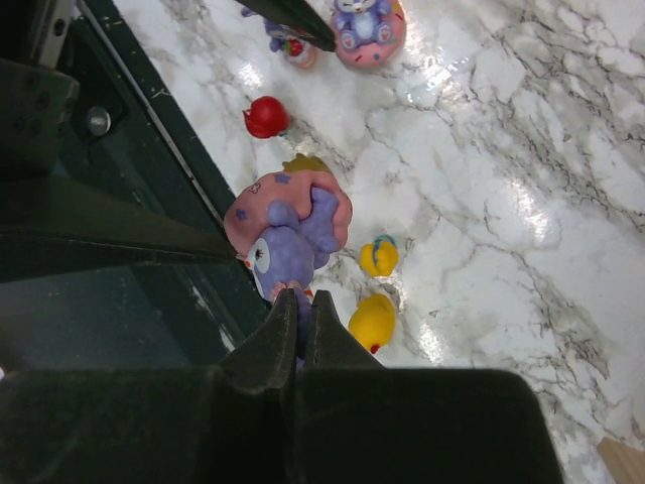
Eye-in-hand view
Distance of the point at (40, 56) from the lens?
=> Approx. 12.8cm
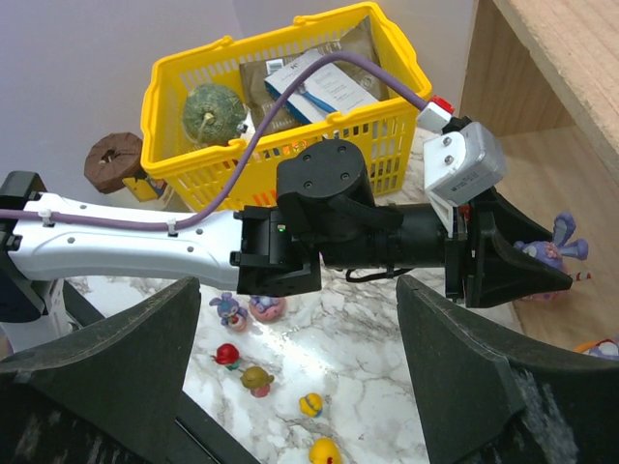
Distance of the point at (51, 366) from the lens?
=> Approx. 6.6cm
